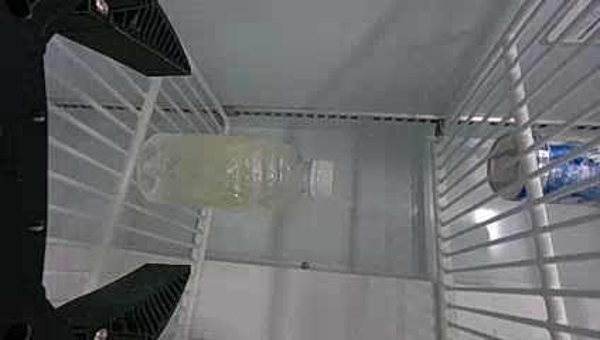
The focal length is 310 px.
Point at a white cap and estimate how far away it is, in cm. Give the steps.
Position in the image: (321, 166)
Edges: (320, 195), (323, 160)
Size in the image = √((323 - 320)² + (195 - 160)²) = 35 px
Actual size ≈ 2.7 cm
Depth = focal length · actual size / size in the image = 310 · 2.7 / 35 = 23.9 cm
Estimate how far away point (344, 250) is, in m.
0.378
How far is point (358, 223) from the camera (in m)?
0.388
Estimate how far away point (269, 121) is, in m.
0.419
